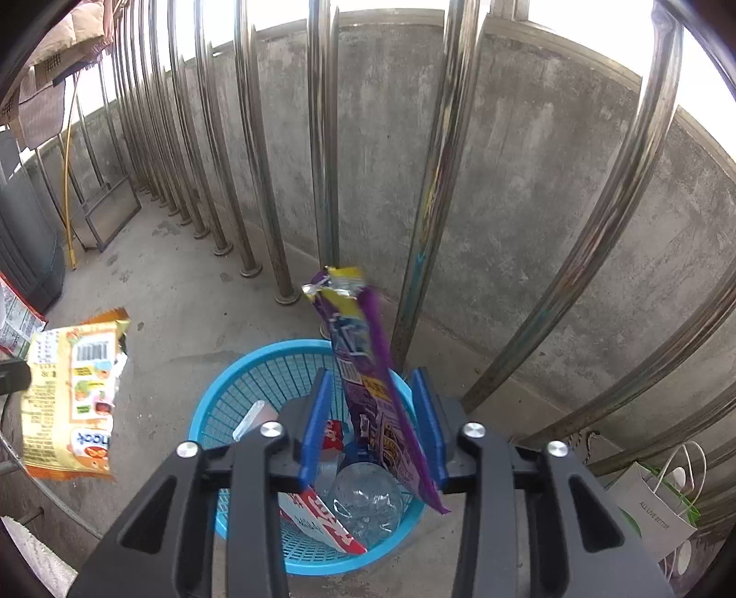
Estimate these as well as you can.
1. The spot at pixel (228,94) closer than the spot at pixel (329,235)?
no
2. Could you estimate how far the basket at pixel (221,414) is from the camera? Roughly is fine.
roughly 281 millimeters
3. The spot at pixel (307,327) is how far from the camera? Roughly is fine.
roughly 590 millimeters
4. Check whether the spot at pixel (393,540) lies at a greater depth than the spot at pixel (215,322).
no
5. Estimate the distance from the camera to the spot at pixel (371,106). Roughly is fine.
roughly 344 millimeters
